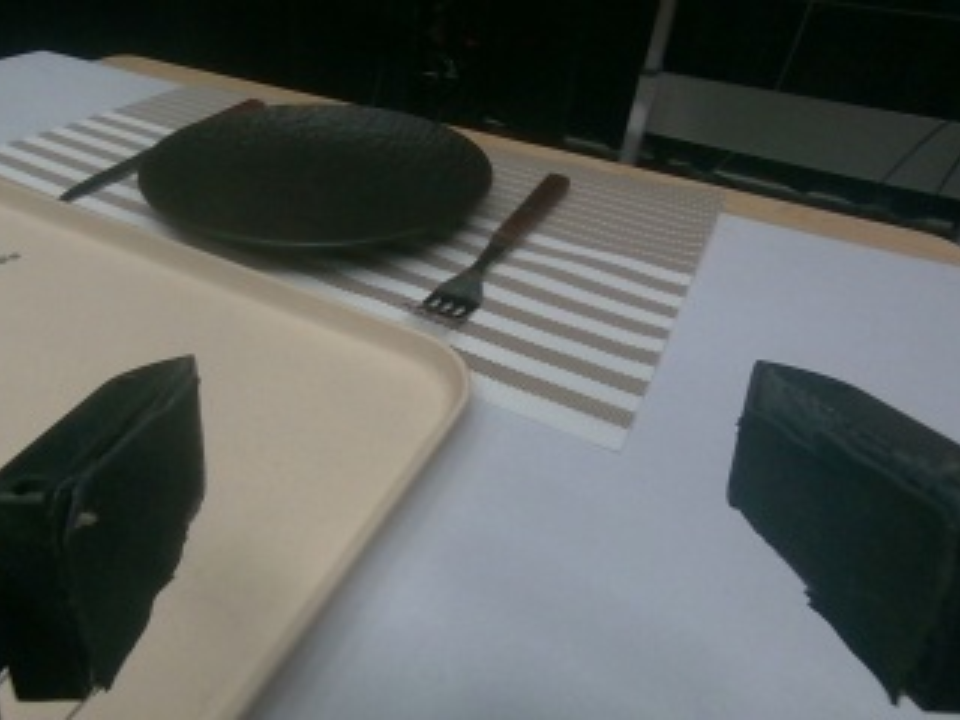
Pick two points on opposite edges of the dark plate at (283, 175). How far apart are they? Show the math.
Actual span ≈ 20.2 cm
Edge pixels: (139, 177), (490, 177)
Span in pixels = 490 - 139 = 351 px
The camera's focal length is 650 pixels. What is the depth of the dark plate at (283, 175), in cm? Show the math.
Depth = focal length × actual span / span in pixels = 650 × 20.2 / 351 = 37.4 cm
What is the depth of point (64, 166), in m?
0.428
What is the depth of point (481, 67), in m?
2.044
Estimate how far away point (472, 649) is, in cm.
18.3
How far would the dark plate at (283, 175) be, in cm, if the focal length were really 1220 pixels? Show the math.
Depth = focal length × actual span / span in pixels = 1220 × 20.2 / 351 = 70.2 cm
